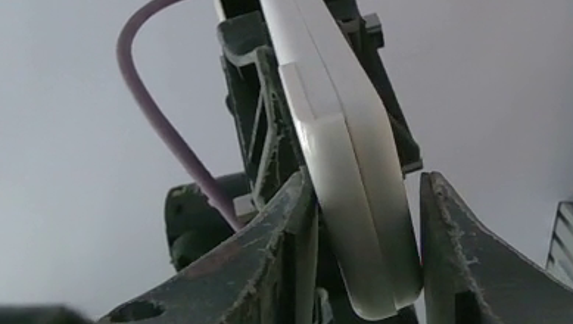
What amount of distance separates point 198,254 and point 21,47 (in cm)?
41.0

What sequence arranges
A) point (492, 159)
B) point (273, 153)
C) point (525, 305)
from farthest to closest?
point (492, 159)
point (273, 153)
point (525, 305)

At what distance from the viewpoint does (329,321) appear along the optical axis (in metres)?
0.361

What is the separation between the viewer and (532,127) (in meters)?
0.681

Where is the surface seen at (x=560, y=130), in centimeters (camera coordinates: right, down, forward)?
(30.8, -3.4, 68.0)

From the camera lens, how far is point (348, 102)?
12.0 cm

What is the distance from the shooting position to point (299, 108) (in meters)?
0.123

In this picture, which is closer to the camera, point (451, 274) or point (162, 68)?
point (451, 274)

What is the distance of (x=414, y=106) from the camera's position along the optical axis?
0.675 metres

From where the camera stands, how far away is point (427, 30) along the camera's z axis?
2.096 feet

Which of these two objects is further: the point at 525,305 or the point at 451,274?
the point at 451,274

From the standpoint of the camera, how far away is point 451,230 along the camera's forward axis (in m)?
0.104

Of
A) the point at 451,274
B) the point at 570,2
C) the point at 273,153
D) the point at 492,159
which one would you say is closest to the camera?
the point at 451,274

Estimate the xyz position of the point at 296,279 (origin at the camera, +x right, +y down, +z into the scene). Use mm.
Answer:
(2, 19, 108)

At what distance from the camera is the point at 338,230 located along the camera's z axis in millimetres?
125

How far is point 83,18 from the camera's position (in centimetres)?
64.5

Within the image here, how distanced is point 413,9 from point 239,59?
40.5 centimetres

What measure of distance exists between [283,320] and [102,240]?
26.88 inches

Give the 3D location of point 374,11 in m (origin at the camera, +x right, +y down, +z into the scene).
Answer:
(0.090, -0.153, 0.632)

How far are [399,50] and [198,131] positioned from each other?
0.228m

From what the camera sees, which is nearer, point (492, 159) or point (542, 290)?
point (542, 290)

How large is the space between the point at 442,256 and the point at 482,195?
645 millimetres

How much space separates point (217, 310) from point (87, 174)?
66.9 cm
